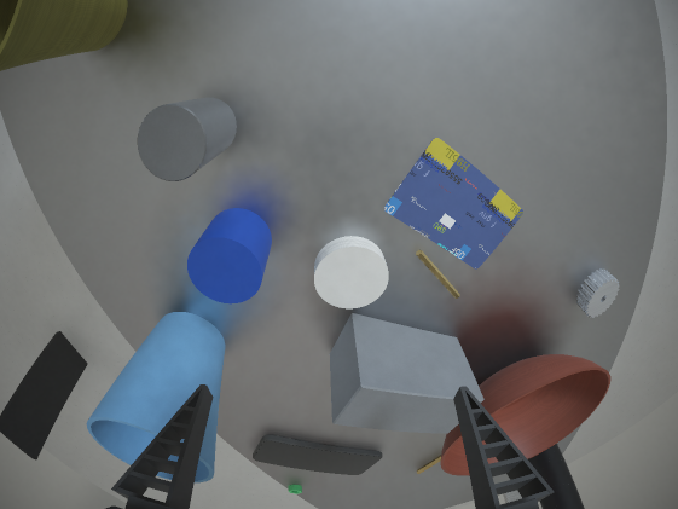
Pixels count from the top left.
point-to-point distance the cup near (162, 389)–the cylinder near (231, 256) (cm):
8.9
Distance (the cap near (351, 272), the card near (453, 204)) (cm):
7.6
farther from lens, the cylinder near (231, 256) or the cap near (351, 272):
cap
